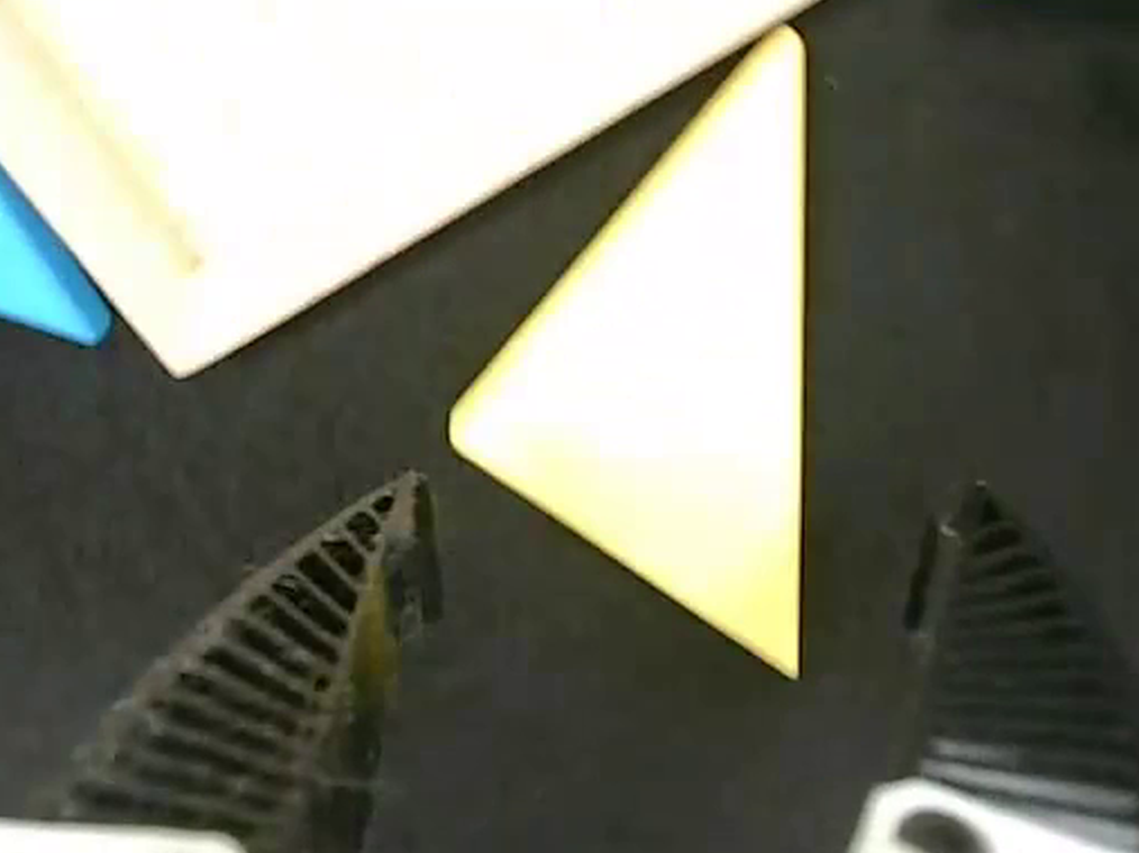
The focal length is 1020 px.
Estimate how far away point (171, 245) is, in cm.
13.8
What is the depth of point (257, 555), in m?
0.165
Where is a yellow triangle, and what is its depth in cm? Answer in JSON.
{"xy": [675, 389], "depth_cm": 15.2}
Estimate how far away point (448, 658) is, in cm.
17.5
